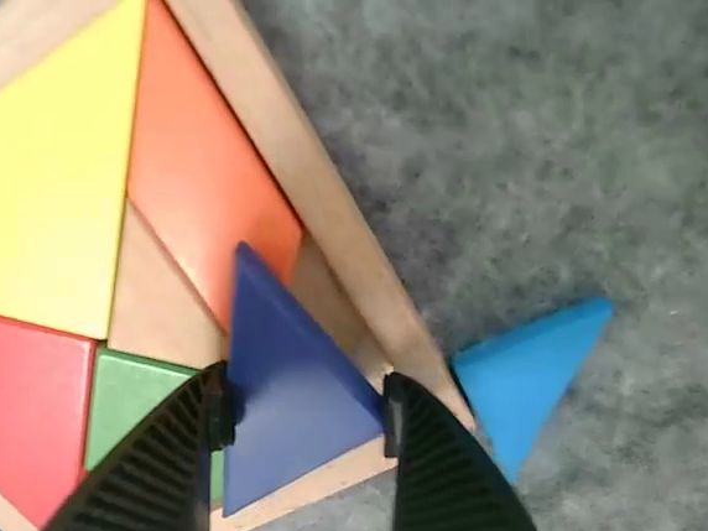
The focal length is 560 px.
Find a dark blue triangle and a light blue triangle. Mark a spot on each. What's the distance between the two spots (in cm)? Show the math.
Dark blue triangle: at (289, 371), depth ≈ 11.2 cm
Light blue triangle: at (530, 371), depth ≈ 12.7 cm
Offset across the image ≈ 5.4 cm
Depth offset = 12.7 − 11.2 = 1.5 cm
Total distance = √(offset across the image² + depth offset²) = √(5.4² + 1.5²) = 5.6 cm
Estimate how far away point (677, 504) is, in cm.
14.8
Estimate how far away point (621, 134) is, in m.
0.111
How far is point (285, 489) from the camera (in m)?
0.149
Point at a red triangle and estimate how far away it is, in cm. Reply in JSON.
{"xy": [6, 397], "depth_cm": 14.0}
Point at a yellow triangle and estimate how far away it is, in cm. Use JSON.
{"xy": [30, 212], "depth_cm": 11.9}
